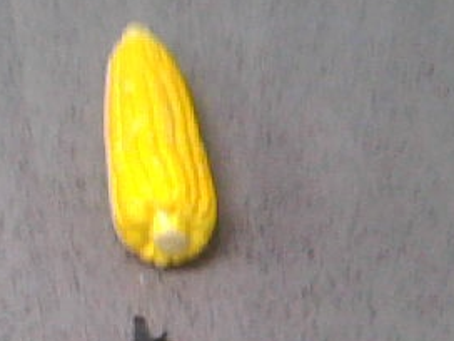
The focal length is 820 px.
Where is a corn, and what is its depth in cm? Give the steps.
Location: (162, 191)
Opposite edges: (106, 152), (198, 137)
Apparent span = √((198 - 106)² + (152 - 137)²) = 93 px
Physical span ≈ 4.6 cm
Distance from the camera = focal length × physical span / apparent span = 820 × 4.6 / 93 = 40.6 cm
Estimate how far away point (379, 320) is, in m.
0.367
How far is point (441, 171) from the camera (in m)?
0.435
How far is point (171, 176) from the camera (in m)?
0.374
